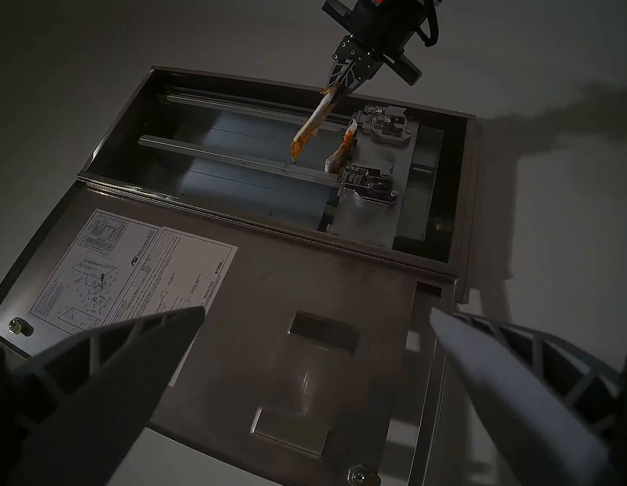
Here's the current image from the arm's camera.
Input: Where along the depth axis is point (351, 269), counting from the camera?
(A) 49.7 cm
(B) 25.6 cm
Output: A
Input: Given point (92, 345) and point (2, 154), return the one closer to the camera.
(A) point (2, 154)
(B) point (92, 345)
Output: B
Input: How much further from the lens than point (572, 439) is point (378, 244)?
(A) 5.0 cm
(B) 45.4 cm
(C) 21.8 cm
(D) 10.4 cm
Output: B
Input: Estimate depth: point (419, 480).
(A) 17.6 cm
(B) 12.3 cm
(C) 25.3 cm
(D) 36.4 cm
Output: D
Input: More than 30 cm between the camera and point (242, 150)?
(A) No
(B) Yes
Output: B
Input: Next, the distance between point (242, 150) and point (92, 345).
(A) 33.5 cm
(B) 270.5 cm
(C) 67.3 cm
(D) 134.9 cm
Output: C
